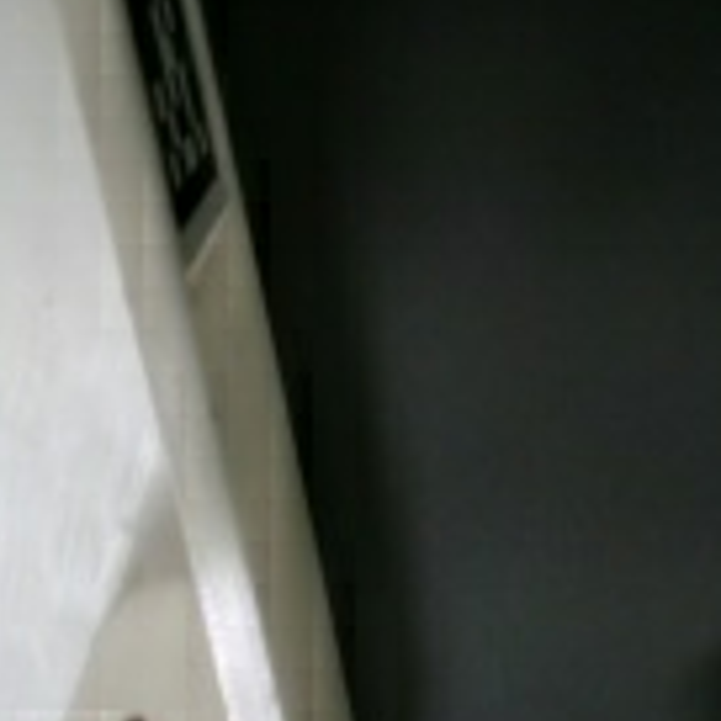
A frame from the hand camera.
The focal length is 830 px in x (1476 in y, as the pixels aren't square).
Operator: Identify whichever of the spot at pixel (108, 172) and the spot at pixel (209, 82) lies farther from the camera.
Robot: the spot at pixel (209, 82)
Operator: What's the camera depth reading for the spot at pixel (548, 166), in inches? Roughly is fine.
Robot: around 5 in
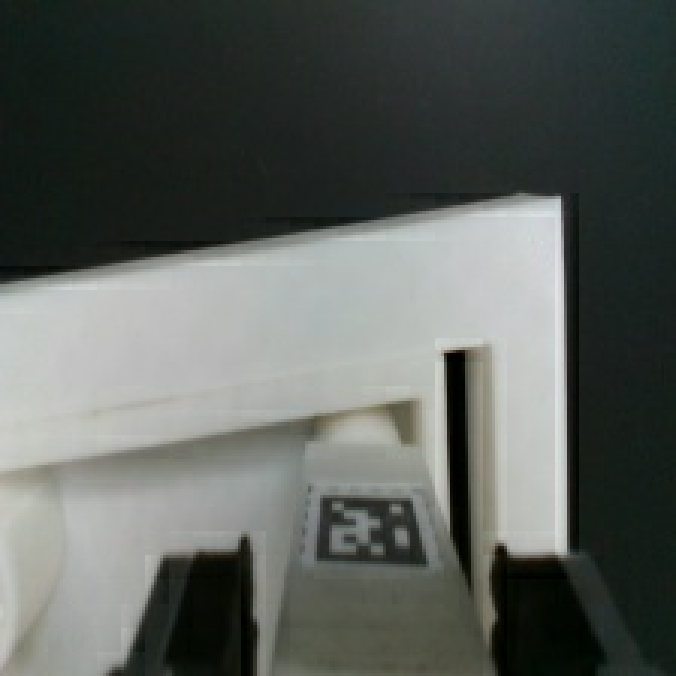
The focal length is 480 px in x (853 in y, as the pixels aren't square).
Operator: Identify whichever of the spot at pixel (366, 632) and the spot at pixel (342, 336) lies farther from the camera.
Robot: the spot at pixel (342, 336)
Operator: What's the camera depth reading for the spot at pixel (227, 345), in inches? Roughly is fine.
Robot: around 5 in
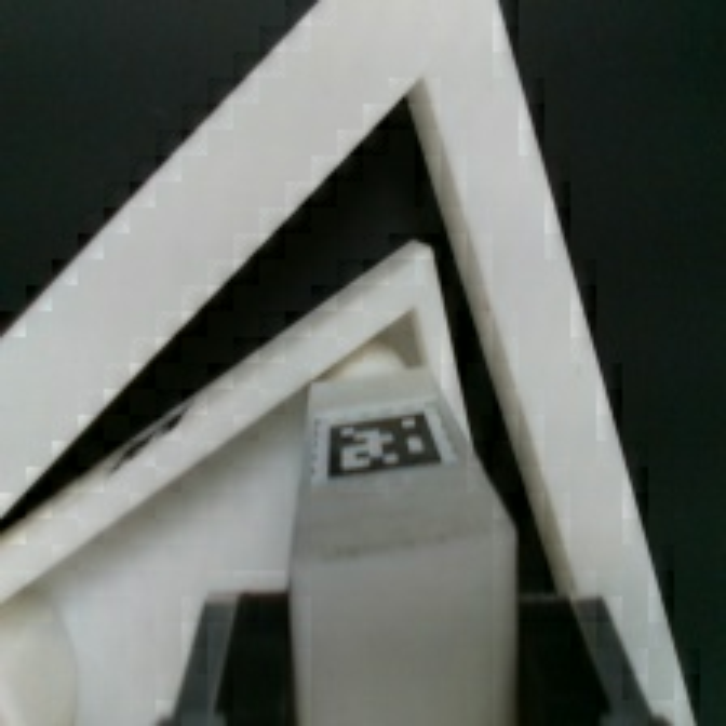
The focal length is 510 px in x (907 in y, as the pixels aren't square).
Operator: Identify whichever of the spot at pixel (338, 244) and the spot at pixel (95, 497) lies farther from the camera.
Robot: the spot at pixel (338, 244)
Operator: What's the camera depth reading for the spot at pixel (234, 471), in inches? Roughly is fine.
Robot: around 6 in
